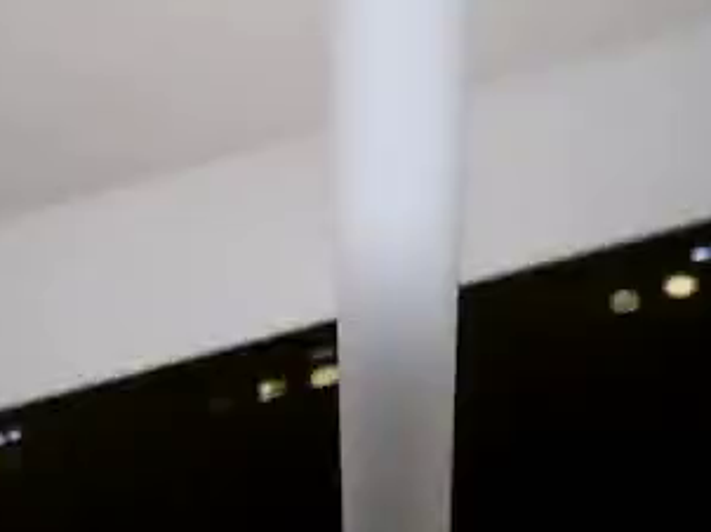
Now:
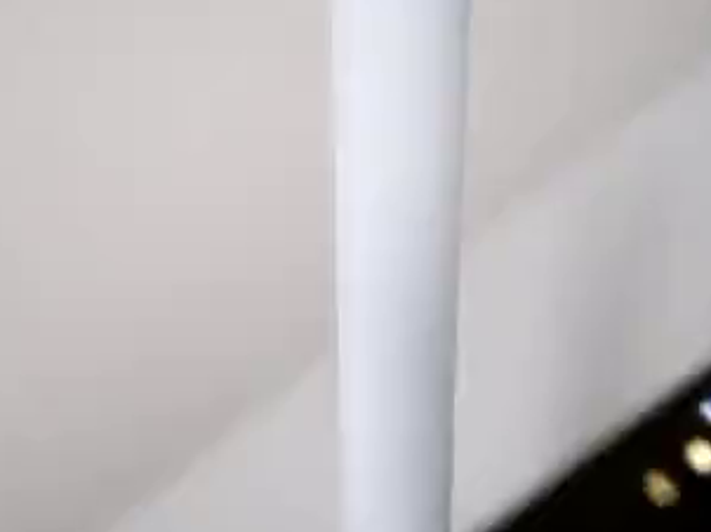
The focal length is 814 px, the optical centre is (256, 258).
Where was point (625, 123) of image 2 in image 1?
[678, 39]
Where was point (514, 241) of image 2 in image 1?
[529, 107]
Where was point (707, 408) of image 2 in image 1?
[699, 252]
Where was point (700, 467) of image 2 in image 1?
[676, 292]
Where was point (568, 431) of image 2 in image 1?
[533, 261]
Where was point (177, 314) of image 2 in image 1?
[168, 45]
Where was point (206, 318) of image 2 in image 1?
[194, 63]
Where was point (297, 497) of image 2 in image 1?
[225, 256]
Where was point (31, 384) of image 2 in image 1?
out of view
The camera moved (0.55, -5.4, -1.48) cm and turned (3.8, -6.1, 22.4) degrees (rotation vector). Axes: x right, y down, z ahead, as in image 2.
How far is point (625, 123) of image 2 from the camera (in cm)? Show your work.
Same point in image 1: (678, 39)
Lens distortion: small
Corrected for the turn = (678, 39) rotated by (-3.8, 6.1, -22.4) degrees = (669, -81)
Parallax in y = -81 - 123 = -204 px
Pixels from centre = -81 - 258 = -339 px
Depth = (focal length * move down - pixels from centre * move ahead) / parallax = (814 * (-5.4) - (-339) * (-1.48)) / (-204) = (-4395.6 - 501.72) / (-204) = -4897.32 / (-204) = 24.0 cm
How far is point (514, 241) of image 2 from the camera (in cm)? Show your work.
Same point in image 1: (529, 107)
Lens distortion: small
Corrected for the turn = (529, 107) rotated by (-3.8, 6.1, -22.4) degrees = (551, 45)
Parallax in y = 45 - 241 = -196 px
Pixels from centre = 45 - 258 = -213 px
Depth = (focal length * move down - pixels from centre * move ahead) / parallax = (814 * (-5.4) - (-213) * (-1.48)) / (-196) = (-4395.6 - 315.24) / (-196) = -4710.84 / (-196) = 24.0 cm
